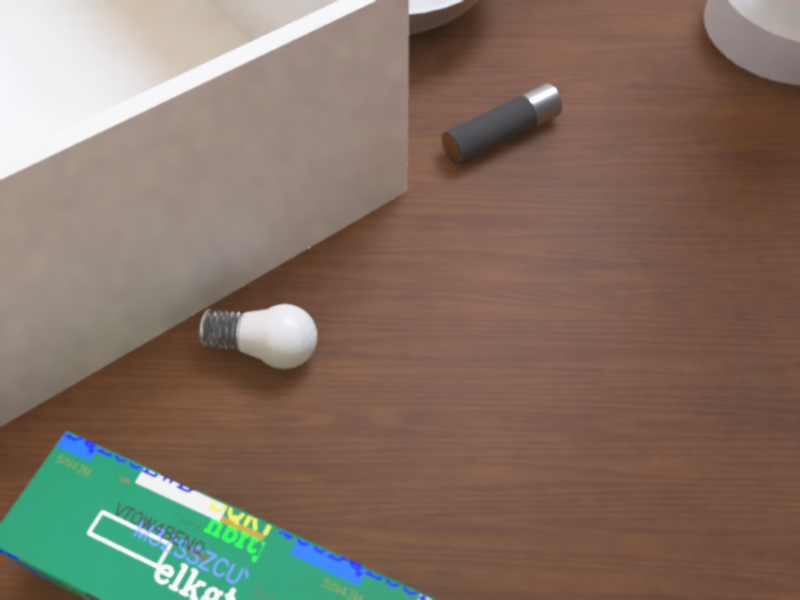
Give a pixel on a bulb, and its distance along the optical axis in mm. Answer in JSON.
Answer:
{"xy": [263, 334], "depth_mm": 327}

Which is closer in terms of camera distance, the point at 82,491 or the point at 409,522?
the point at 82,491

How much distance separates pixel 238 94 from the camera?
11.17 inches

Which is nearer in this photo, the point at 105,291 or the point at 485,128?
the point at 105,291

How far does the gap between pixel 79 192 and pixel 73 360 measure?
0.299ft

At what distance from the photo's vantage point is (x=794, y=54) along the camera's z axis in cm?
41.9

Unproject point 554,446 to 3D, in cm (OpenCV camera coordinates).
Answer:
(6.4, 6.1, 32.7)

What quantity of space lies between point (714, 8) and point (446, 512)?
1.065ft

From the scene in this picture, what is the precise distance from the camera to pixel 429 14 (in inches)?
16.38

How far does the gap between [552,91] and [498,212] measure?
7.5 centimetres

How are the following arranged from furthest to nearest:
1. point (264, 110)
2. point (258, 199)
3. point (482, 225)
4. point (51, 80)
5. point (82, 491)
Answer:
point (51, 80) → point (482, 225) → point (258, 199) → point (264, 110) → point (82, 491)

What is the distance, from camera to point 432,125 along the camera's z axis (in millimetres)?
424

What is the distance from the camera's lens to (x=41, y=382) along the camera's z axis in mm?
328

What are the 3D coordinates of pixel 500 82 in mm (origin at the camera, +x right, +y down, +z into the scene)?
(56, -122, 441)

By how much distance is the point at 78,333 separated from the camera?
12.64 inches

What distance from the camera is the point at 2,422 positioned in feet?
1.08

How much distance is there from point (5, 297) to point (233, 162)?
0.315 feet

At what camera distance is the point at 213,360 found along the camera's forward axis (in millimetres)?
348
